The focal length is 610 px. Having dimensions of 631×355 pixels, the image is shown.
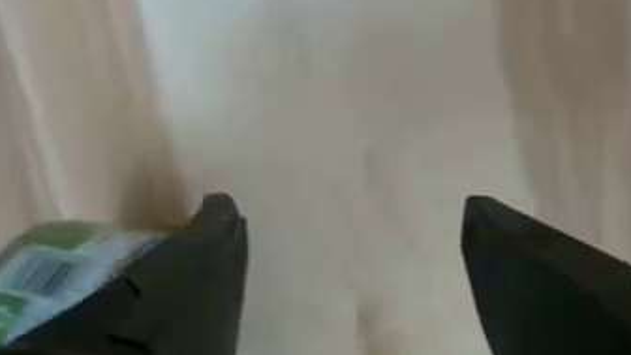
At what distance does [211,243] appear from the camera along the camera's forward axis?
8.5cm

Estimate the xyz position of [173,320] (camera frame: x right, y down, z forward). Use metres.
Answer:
(-0.015, 0.015, 0.066)

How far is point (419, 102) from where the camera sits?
0.148 metres

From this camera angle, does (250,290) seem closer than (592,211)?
No

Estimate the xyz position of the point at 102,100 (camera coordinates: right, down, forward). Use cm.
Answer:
(-5.8, -2.1, 16.2)

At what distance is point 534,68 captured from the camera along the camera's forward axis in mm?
140

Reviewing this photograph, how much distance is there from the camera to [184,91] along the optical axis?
157 millimetres

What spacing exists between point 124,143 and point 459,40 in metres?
0.093

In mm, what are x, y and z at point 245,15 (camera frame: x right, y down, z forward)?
(-17, -40, 147)

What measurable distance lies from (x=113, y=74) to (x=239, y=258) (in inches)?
3.39

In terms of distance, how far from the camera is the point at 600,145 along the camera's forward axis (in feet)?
0.473

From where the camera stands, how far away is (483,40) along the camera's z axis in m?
0.140

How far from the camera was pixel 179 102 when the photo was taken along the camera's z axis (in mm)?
159

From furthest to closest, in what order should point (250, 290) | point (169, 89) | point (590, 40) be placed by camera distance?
point (250, 290)
point (169, 89)
point (590, 40)

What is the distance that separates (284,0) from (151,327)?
100 mm

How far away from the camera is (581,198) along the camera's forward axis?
0.150 metres

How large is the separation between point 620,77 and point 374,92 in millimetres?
56

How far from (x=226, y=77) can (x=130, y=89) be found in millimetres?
27

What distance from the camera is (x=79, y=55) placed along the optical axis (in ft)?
0.520

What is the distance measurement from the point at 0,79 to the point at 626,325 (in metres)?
0.164

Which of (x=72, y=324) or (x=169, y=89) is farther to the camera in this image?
(x=169, y=89)

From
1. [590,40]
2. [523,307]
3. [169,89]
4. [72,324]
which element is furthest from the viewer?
[169,89]

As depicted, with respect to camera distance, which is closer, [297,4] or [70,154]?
[297,4]
